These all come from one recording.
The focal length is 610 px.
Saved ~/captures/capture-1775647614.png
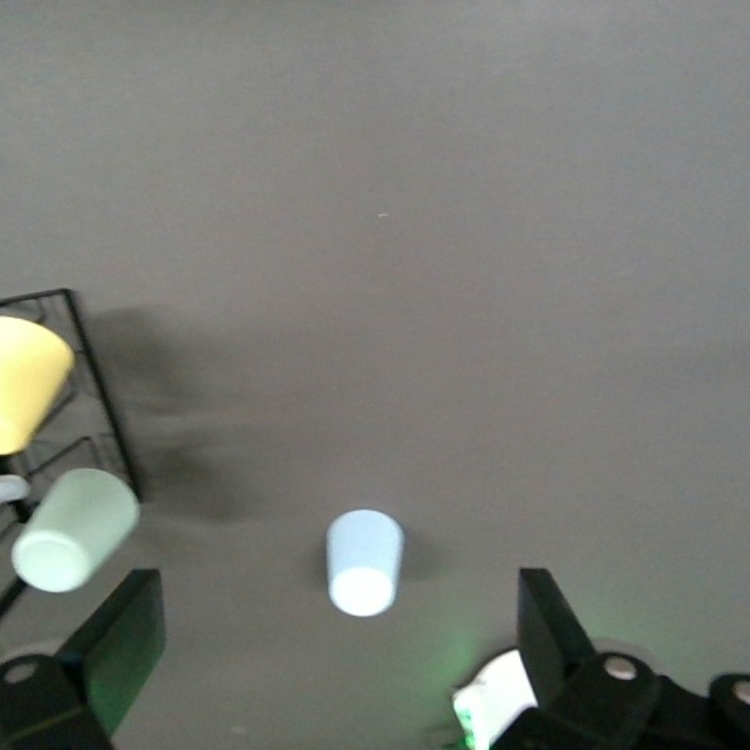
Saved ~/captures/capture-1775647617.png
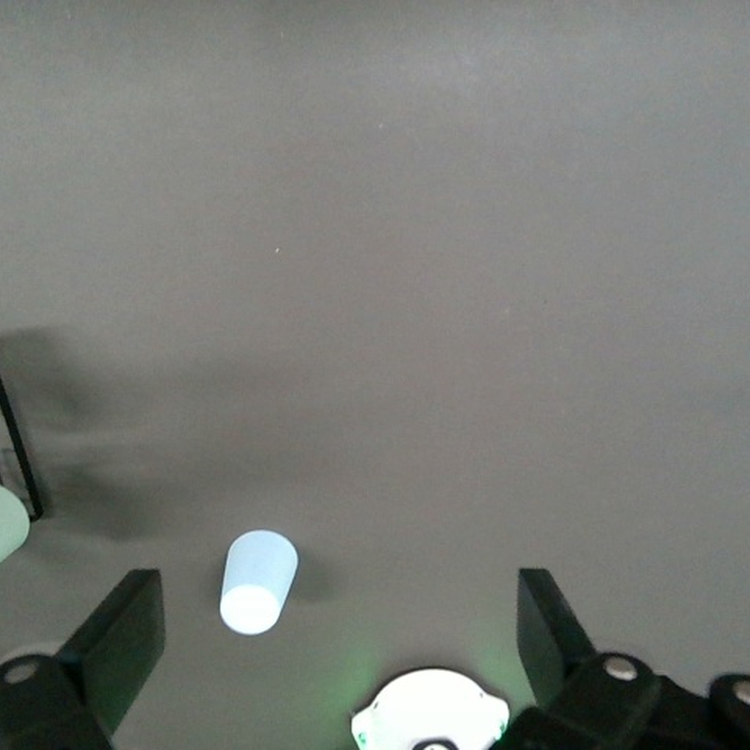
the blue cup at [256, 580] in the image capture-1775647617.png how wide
~6.7 centimeters

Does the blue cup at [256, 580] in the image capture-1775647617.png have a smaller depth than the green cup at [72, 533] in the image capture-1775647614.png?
No

